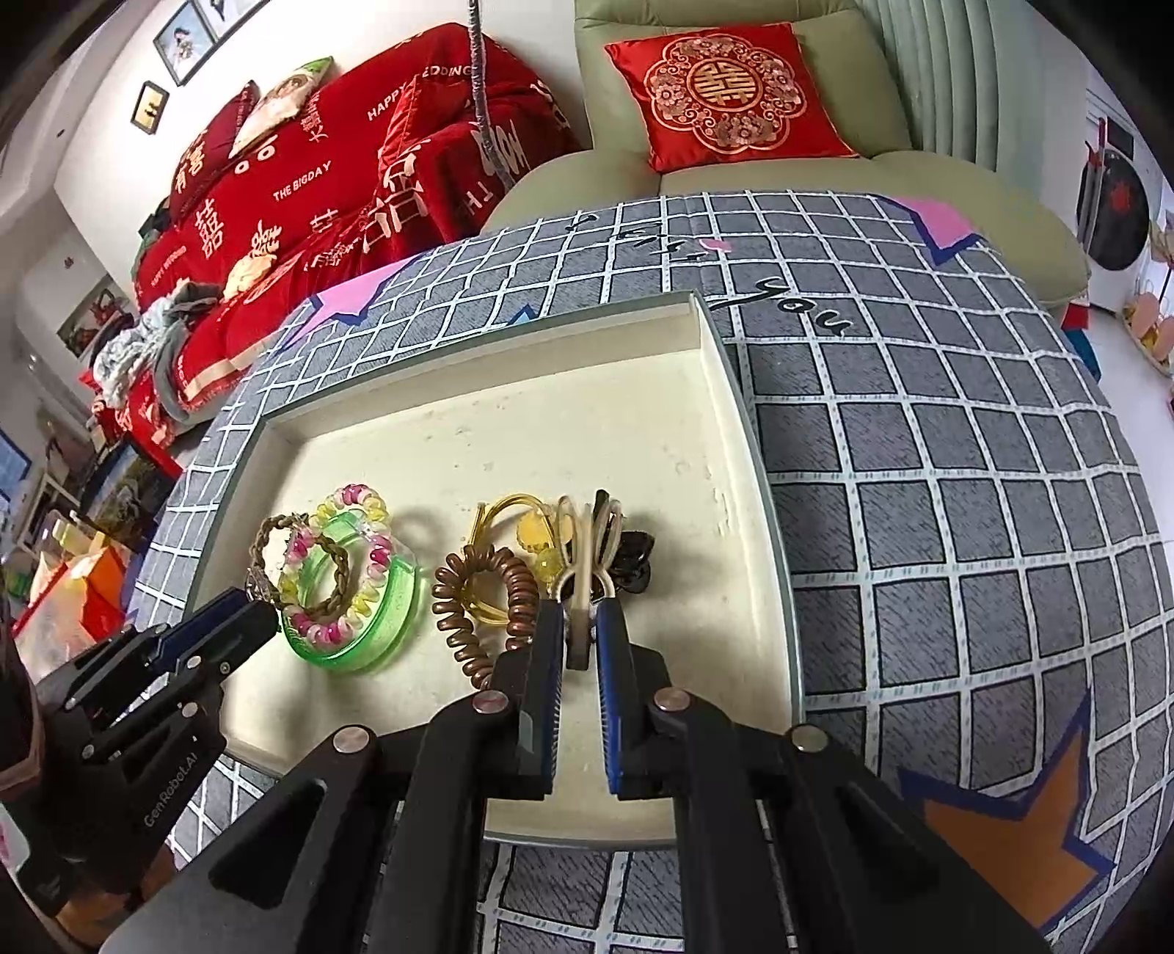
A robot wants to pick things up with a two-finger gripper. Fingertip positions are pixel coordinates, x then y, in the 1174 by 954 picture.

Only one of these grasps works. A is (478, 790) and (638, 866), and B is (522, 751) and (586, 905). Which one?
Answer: B

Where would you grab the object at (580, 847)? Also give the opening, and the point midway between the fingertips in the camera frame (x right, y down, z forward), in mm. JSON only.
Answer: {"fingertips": [[594, 867], [597, 789]], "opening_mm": 27, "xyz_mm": [6, 98, 109]}

